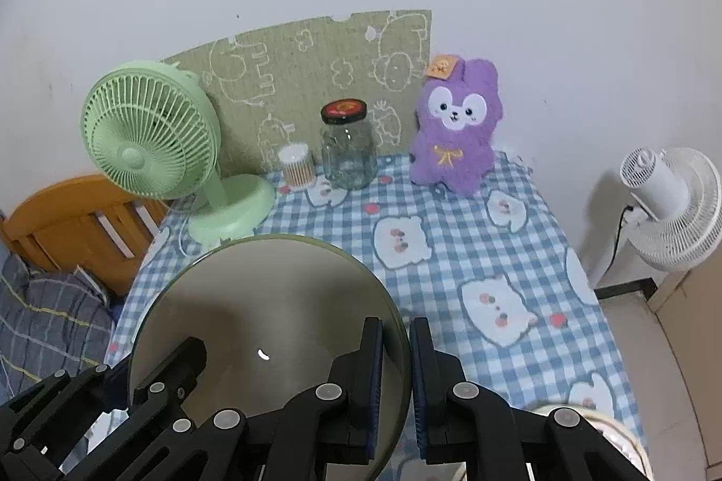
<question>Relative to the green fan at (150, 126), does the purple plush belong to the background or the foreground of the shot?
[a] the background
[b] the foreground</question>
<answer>a</answer>
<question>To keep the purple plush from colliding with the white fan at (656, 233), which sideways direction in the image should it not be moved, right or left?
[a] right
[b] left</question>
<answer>a</answer>
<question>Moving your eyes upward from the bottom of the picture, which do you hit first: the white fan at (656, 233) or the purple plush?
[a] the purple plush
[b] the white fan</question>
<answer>b</answer>
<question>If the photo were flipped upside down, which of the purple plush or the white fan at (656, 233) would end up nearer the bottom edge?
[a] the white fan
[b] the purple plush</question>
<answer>b</answer>
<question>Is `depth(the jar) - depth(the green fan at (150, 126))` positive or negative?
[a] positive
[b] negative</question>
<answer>a</answer>
